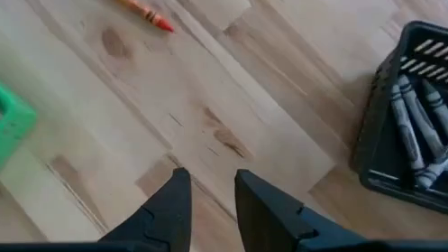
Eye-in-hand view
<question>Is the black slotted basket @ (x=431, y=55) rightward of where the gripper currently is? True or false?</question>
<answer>True.</answer>
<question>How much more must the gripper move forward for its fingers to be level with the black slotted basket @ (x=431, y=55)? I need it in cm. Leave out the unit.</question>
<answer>11.4</answer>
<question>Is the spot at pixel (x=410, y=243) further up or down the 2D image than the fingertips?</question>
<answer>Down.</answer>
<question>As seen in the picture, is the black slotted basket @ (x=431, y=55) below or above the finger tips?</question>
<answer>Above.</answer>
